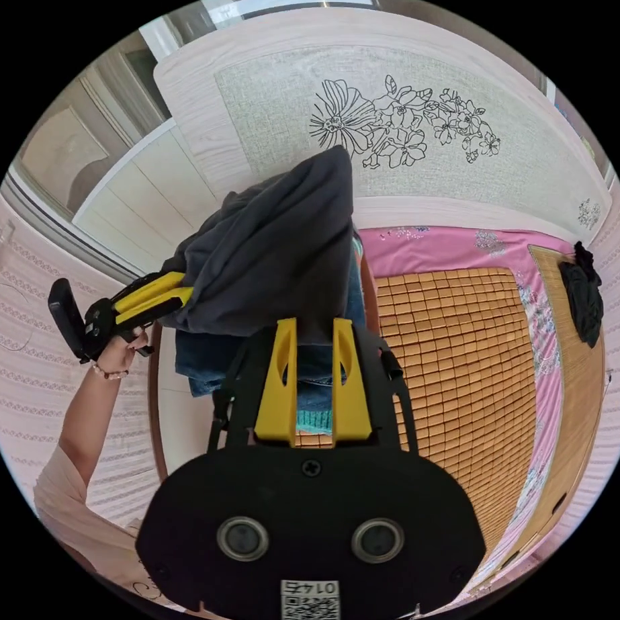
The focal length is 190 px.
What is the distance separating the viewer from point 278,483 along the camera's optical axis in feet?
0.123

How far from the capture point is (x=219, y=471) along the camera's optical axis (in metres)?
0.039

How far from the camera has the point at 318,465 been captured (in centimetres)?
4.2

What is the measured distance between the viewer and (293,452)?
46mm

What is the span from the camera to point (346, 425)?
5.9 cm

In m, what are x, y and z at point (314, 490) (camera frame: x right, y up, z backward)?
(0.001, -0.048, -0.036)

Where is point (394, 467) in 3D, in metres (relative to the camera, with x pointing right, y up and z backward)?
(0.025, -0.045, -0.040)

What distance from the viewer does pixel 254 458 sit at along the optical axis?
0.143ft

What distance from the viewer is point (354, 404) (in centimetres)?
6.6

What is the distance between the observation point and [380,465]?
4.1 centimetres

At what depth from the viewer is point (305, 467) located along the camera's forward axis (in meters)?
0.042

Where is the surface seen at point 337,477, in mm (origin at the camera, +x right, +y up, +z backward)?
(8, -46, -39)
